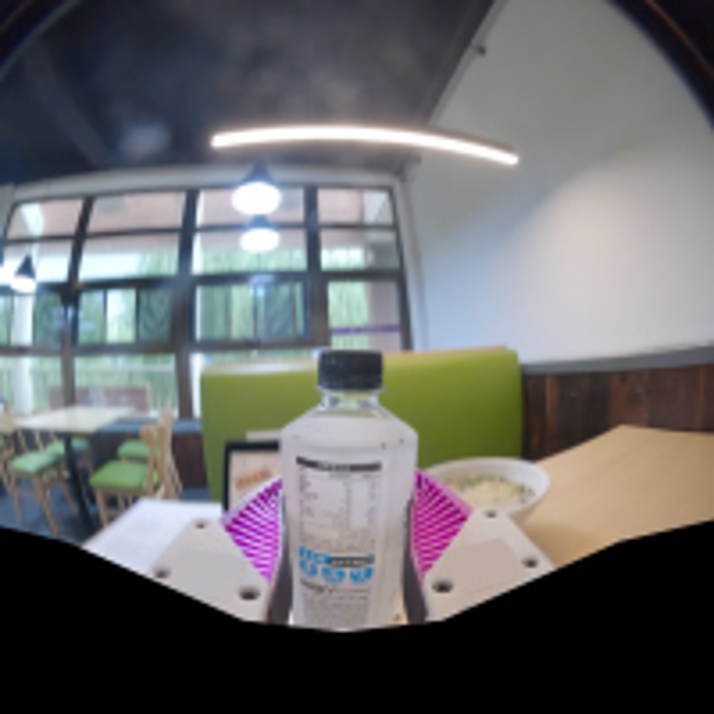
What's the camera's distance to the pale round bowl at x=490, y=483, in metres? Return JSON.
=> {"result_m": 0.42}
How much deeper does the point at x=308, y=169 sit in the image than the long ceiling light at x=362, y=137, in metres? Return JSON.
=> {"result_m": 1.95}
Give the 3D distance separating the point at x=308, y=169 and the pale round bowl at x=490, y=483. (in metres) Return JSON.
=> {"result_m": 3.39}
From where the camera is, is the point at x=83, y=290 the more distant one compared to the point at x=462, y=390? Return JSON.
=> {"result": true}
